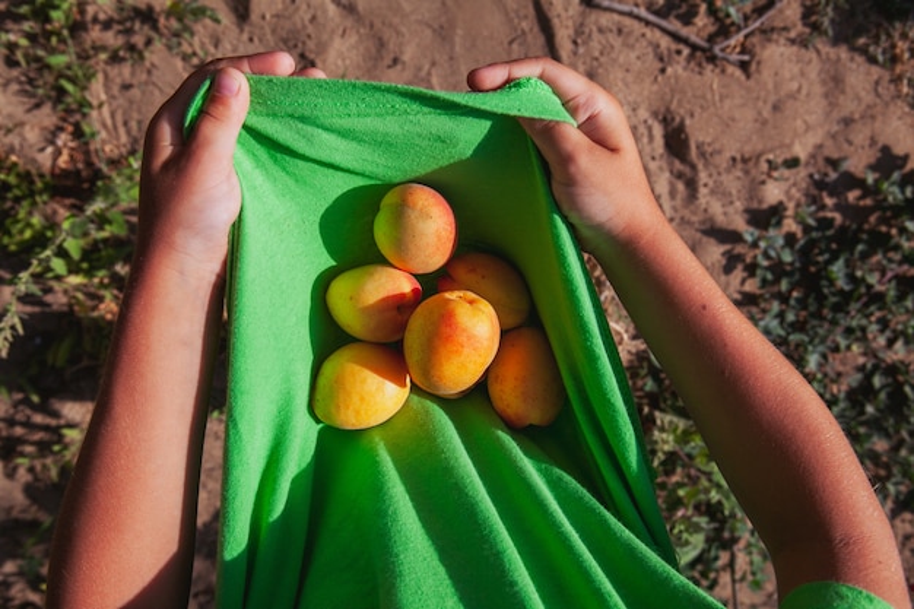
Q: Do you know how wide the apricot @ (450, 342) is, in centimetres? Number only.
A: 4.8
